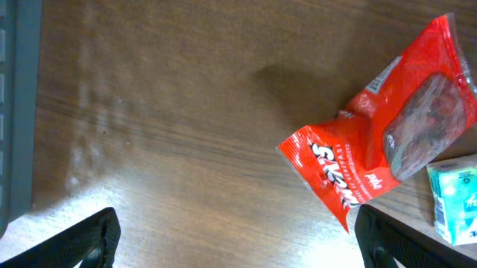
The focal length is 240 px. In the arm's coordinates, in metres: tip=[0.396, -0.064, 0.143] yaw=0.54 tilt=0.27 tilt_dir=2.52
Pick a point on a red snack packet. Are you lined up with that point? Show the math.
Red snack packet: pixel (355, 153)
Going straight down, the gripper lands at: (255, 137)
Error right in the picture ≈ 0.077 m
Error up in the picture ≈ 0.003 m
Picture right, in the arm's axes = (cos(yaw), sin(yaw)) = (cos(0.54), sin(0.54)) = (0.858, 0.514)
Picture up, in the arm's axes = (-sin(yaw), cos(yaw)) = (-0.514, 0.858)
Move = error right * picture right + error up * picture up = 0.077 * (0.858, 0.514) + 0.003 * (-0.514, 0.858) = (0.065, 0.042) m
Target = tip + move = (0.396, -0.064) + (0.065, 0.042) = (0.461, -0.022) m
Length of the move = sqrt(0.065^2 + 0.042^2) = 0.077 m
Lined up (within 0.02 m)? 0.077 >= 0.02, so no
